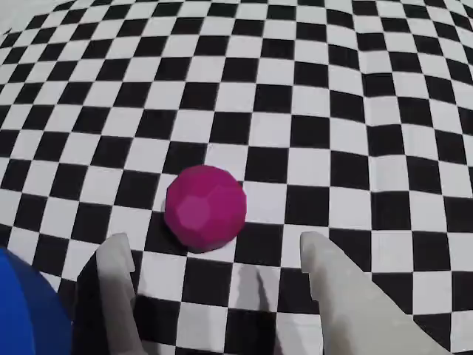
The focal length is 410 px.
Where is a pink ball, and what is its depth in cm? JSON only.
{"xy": [205, 200], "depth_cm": 14.9}
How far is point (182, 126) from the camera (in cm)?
20.6
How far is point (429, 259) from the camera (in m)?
0.169
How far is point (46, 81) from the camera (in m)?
0.225
